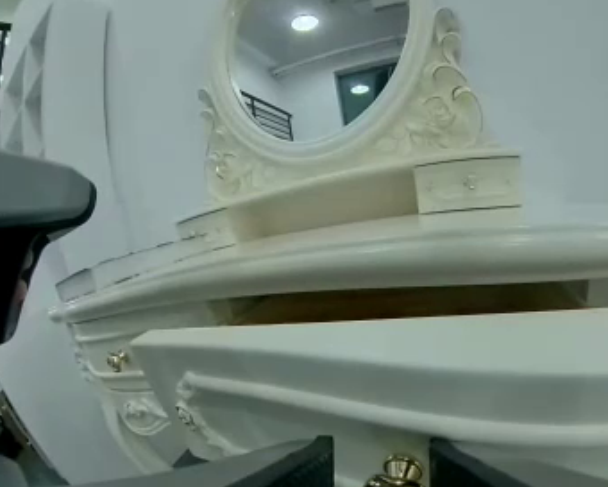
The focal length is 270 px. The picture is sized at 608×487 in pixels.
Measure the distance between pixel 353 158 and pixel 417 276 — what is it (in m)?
0.467

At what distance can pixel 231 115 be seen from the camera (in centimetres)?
67.9

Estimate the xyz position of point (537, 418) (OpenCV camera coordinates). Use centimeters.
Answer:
(8.2, 6.1, 5.9)

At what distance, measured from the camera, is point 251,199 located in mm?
555

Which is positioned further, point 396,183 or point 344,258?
point 396,183

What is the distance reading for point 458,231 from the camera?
0.121m

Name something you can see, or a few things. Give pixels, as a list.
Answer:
- oval mirror [320, 29]

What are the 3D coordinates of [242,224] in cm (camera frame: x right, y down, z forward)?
(-13.2, -4.1, 60.4)

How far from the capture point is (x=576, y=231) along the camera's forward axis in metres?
0.089

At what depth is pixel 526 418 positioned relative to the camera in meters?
0.062

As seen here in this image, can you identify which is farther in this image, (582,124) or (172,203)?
(172,203)

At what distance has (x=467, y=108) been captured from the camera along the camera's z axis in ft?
1.435

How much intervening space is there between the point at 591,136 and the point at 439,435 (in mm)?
631

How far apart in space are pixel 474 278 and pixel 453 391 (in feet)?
0.207

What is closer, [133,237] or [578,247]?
[578,247]

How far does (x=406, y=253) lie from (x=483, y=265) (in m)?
0.040

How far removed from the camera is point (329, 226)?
562 millimetres

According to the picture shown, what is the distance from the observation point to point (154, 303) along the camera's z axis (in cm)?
28.1
